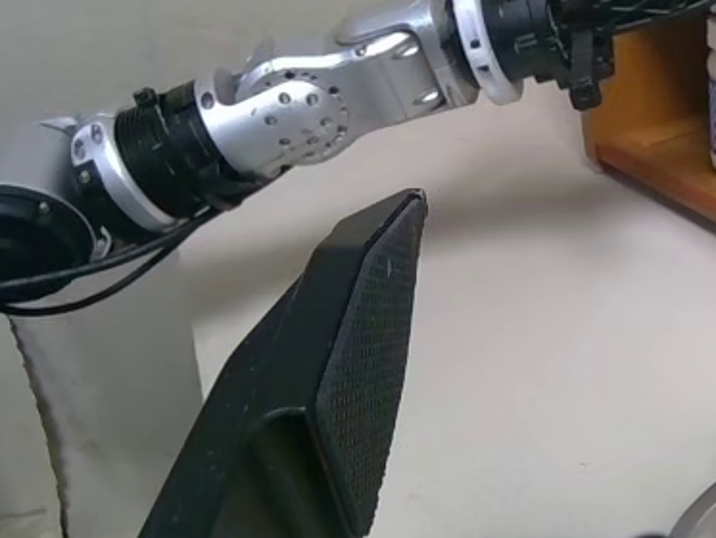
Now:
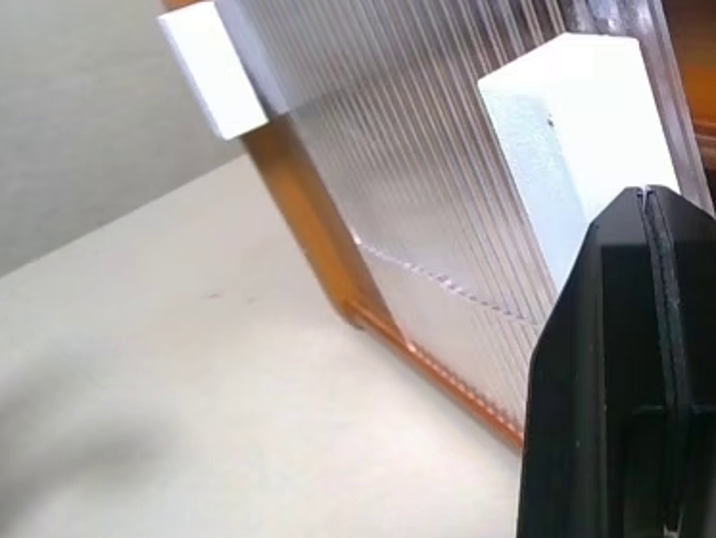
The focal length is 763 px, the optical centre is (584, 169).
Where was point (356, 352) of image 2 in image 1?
[607, 187]
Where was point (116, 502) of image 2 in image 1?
[435, 241]
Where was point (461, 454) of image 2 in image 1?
[704, 249]
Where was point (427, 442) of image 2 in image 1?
[676, 240]
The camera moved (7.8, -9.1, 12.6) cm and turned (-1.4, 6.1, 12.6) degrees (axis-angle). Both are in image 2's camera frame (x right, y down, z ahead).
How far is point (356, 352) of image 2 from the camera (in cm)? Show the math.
Match in image 1: (607, 187)
Lens distortion: small
With the camera's turn undone = (607, 187) rotated by (1.4, -6.1, -12.6) degrees = (528, 172)
Shift in y = 172 − 352 = -180 px
Pixels from centre = 172 − 169 = 3 px
Depth = (focal length × move down − pixels from centre × move ahead) ÷ shift = (763 × (-9.1) − 3 × 12.6) ÷ (-180) = (-6943.3 − 37.8) ÷ (-180) = -6981.1 ÷ (-180) = 38.8 cm
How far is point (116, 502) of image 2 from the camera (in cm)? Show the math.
Match in image 1: (435, 241)
Lens distortion: small
With the camera's turn undone = (435, 241) rotated by (1.4, -6.1, -12.6) degrees = (368, 264)
Shift in x = 368 − 116 = 252 px
Pixels from centre = 368 − 584 = -216 px
Depth = (focal length × move right − pixels from centre × move ahead) ÷ shift = (763 × 7.8 − (-216) × 12.6) ÷ 252 = (5951.4 − (-2721.6)) ÷ 252 = 8673 ÷ 252 = 34.4 cm
